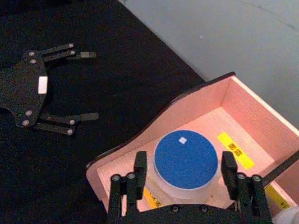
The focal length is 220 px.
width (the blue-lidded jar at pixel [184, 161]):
50 millimeters.
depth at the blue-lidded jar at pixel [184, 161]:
172 millimeters.
